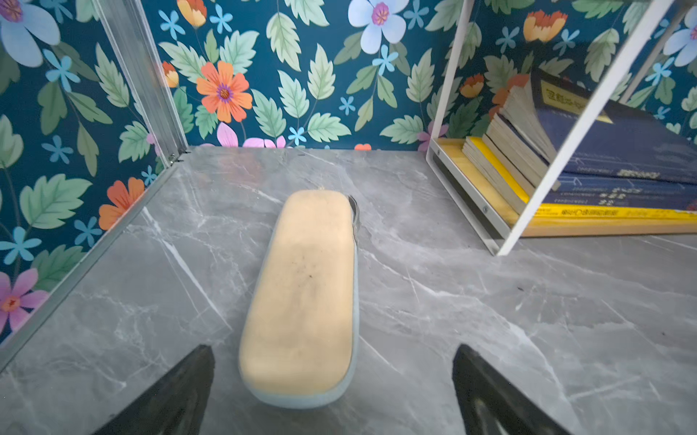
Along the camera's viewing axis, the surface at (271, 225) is 280 mm out.
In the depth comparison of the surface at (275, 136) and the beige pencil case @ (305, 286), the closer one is the beige pencil case @ (305, 286).
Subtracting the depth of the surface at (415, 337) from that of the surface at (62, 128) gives 89 mm.
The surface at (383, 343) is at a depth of 187 mm.
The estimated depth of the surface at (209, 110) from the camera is 425 mm.
